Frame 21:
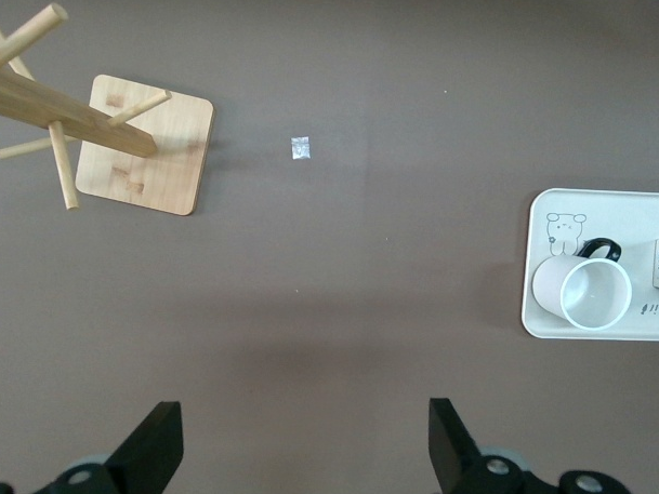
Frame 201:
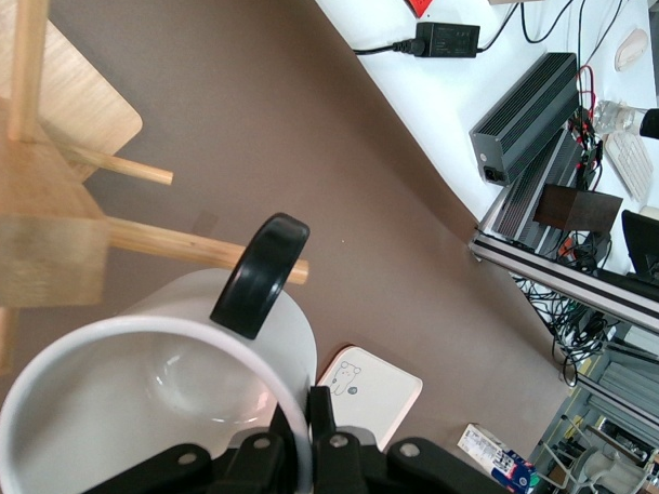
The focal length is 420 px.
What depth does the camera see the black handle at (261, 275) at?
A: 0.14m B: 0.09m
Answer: A
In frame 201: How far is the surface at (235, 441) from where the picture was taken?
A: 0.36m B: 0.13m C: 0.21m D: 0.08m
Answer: B
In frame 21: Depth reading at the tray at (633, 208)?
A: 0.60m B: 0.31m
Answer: A
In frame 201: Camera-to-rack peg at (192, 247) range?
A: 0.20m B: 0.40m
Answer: A
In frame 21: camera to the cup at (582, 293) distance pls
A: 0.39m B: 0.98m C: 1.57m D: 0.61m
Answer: D
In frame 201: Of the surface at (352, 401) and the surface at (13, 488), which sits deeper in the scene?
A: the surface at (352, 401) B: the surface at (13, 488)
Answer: A
